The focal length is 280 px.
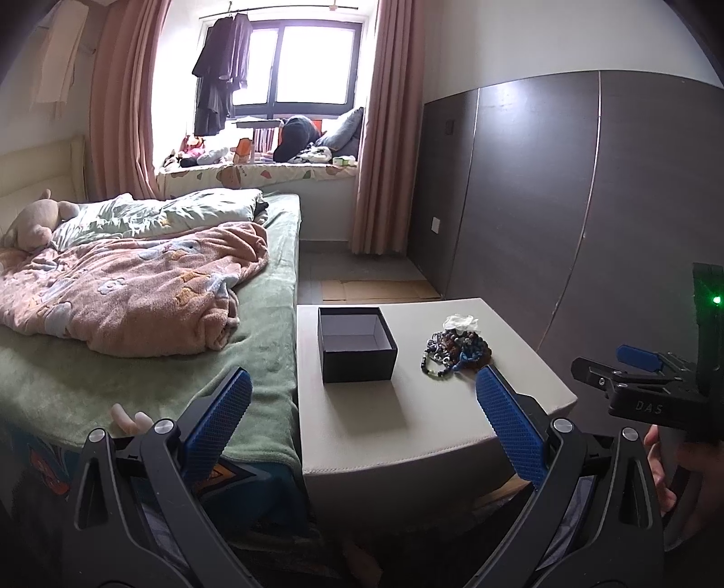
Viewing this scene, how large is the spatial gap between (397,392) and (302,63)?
312.2cm

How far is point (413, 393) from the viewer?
384 mm

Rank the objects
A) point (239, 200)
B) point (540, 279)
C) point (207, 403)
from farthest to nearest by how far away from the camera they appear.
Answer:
point (239, 200), point (540, 279), point (207, 403)

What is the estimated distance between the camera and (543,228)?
0.82 metres

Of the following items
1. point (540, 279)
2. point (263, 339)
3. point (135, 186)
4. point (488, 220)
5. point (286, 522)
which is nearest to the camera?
point (286, 522)

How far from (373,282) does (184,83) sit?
252.9 cm

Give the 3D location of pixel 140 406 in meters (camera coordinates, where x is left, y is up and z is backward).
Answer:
(0.322, -0.170, -0.279)

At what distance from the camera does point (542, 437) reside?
0.07 m

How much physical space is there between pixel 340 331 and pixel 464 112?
1413 millimetres

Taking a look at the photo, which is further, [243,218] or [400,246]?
[400,246]

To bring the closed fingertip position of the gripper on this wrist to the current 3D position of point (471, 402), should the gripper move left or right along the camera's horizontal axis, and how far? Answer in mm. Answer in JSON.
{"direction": "right", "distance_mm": 164}

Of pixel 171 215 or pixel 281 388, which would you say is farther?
pixel 171 215

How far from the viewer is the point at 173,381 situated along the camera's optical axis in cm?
33.9

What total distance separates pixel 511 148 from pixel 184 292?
4.002 feet

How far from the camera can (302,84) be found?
2258 mm

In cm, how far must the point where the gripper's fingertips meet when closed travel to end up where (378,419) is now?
24.8

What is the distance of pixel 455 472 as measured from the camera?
0.33 m

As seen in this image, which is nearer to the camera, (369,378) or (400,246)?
(369,378)

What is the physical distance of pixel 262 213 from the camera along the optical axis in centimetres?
111.9

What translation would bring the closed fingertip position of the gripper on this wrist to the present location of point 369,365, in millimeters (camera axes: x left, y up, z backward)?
(-11, -73, -255)

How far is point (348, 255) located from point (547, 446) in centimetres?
207.2

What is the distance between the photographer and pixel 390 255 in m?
2.16

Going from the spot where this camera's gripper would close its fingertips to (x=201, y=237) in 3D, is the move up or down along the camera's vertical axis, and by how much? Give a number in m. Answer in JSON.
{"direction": "up", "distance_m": 0.172}

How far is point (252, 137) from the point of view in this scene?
174.7 cm

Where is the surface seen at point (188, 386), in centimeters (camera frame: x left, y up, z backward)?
(26.0, -14.5, -33.8)

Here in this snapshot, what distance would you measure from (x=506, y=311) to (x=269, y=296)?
0.92 m

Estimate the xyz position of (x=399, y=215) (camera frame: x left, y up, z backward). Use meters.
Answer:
(-0.274, 0.535, -1.956)
